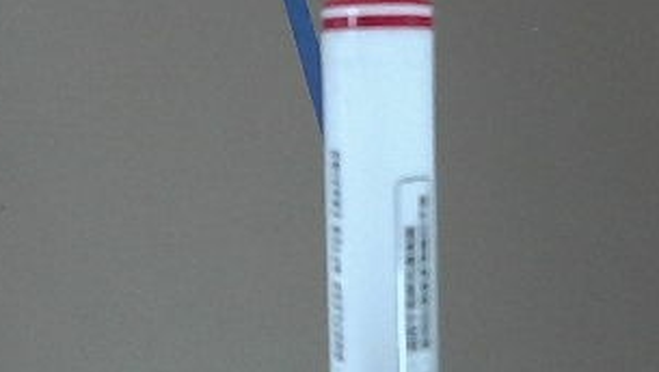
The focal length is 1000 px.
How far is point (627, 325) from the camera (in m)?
0.438
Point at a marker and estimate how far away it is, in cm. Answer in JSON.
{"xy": [379, 18], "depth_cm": 12.2}
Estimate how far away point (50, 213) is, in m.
0.490
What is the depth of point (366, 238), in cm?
12.5
